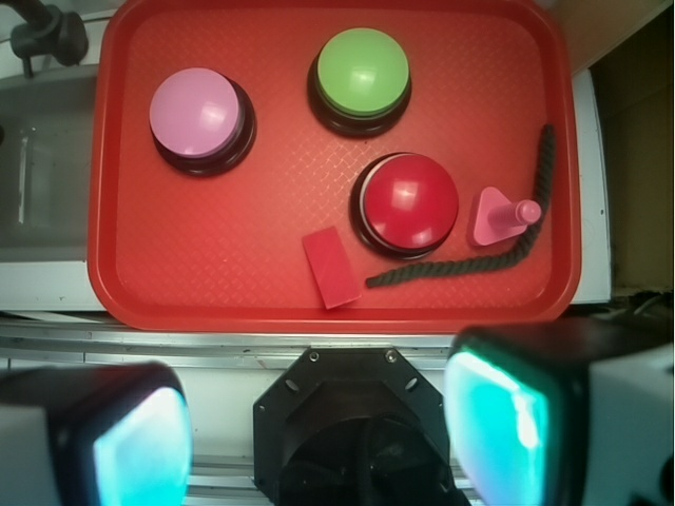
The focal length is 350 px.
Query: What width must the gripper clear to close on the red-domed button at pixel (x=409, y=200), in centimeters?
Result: I'd put it at 7.3 cm.
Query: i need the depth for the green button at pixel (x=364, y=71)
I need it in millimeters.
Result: Estimated at 260 mm.
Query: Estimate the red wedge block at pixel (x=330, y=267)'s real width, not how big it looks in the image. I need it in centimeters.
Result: That'd be about 3.1 cm.
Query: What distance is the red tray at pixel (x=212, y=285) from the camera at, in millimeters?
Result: The red tray at pixel (x=212, y=285) sits about 285 mm away.
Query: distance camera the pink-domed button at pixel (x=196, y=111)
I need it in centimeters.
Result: Somewhere near 25.5 cm.
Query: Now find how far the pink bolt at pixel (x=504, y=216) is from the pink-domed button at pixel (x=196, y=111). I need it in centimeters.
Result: About 25.0 cm.
